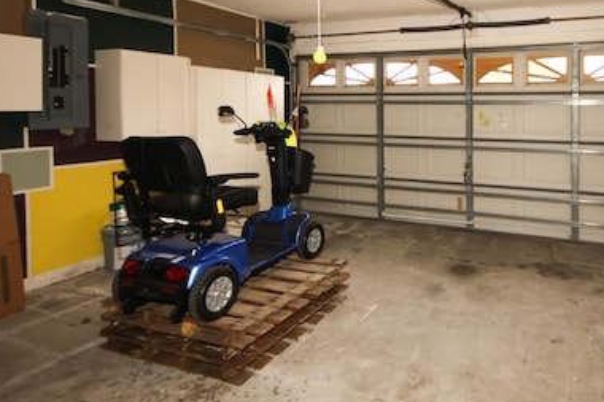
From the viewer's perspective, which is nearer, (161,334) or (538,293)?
(161,334)

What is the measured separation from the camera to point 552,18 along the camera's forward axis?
5805 millimetres

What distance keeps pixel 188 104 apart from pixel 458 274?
352cm

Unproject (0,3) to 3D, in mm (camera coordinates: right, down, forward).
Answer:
(-2460, -1652, 4573)

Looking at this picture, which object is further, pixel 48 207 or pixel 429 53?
pixel 429 53

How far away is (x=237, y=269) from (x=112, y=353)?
0.95m

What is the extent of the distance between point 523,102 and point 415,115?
1559 mm

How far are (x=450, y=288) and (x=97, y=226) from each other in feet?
11.8

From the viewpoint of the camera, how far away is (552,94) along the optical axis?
5.90m

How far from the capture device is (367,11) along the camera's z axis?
6736 mm

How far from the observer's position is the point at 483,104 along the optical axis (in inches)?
253

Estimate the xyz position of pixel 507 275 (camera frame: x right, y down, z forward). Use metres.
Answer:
(2.06, 0.75, 4.68)

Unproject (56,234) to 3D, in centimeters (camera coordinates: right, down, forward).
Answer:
(-224, 31, 508)

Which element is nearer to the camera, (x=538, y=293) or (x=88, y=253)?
(x=538, y=293)

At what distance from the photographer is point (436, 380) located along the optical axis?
9.46 ft

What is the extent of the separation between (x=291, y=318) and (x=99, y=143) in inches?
117

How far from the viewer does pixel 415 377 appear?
116 inches

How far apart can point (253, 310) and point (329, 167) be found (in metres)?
4.73

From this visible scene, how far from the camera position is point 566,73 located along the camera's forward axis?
5824 mm

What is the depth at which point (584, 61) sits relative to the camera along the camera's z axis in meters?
5.69

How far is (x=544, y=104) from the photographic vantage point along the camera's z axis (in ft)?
19.6

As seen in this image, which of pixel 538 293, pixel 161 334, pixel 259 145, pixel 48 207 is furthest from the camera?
pixel 259 145

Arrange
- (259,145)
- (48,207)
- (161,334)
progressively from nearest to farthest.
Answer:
(161,334)
(48,207)
(259,145)
